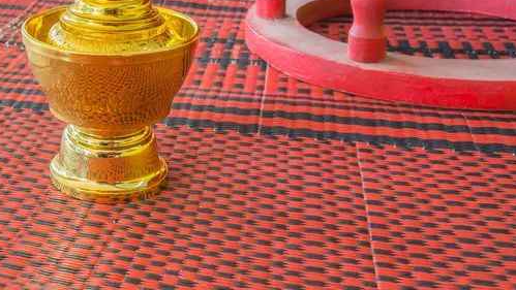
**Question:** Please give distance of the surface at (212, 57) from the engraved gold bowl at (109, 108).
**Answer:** roughly 16.8cm

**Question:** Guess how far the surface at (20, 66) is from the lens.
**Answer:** 81.6cm, roughly.

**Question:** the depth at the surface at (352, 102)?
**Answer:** Its depth is about 76.2cm.

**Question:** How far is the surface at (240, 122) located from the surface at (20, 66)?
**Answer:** ~16.5cm

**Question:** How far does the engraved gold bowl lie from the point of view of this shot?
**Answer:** It's roughly 66.9cm from the lens.

